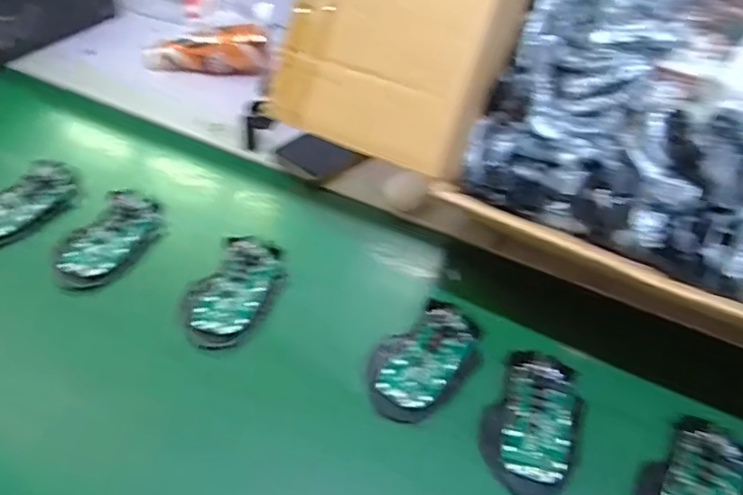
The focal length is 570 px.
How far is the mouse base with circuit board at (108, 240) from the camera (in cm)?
54.7
